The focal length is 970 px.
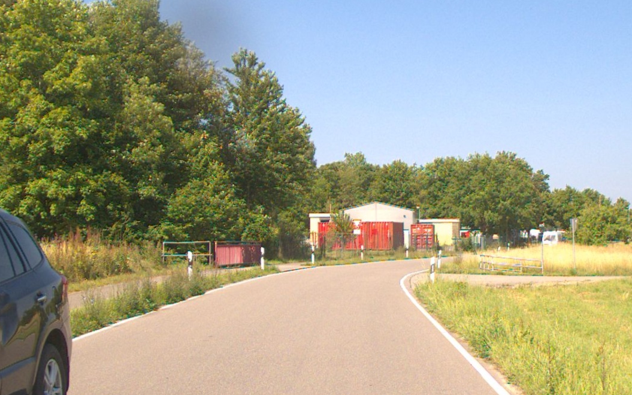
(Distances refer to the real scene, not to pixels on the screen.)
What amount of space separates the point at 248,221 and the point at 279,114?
930cm

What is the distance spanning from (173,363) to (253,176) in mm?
49355

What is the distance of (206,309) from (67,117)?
25458 mm

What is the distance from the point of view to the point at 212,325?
1719 centimetres

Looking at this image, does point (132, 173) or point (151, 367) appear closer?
point (151, 367)

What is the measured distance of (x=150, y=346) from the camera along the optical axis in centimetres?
1402

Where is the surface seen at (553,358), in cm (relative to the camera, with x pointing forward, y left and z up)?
(989, -247, -159)

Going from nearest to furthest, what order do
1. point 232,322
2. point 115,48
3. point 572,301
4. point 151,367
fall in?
point 151,367
point 232,322
point 572,301
point 115,48

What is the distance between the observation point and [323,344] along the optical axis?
45.7 feet

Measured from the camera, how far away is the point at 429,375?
10.8 m

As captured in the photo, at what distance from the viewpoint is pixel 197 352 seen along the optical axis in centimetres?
1306

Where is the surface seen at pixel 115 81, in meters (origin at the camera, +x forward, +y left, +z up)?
(57.56, 11.67, 6.40)

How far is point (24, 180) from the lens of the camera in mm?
45073

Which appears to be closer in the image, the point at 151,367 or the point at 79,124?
the point at 151,367

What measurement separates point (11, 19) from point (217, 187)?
12.1 meters

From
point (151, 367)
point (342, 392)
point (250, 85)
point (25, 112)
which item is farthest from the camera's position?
point (250, 85)

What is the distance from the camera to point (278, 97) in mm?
63425

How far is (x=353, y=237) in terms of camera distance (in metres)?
77.6

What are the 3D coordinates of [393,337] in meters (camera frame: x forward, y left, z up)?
(15.06, -1.22, -2.09)

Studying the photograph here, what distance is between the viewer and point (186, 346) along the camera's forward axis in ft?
45.1

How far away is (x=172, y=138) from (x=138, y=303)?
29860 millimetres

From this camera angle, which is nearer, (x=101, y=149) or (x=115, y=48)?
(x=101, y=149)

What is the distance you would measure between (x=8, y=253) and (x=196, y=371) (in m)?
3.51
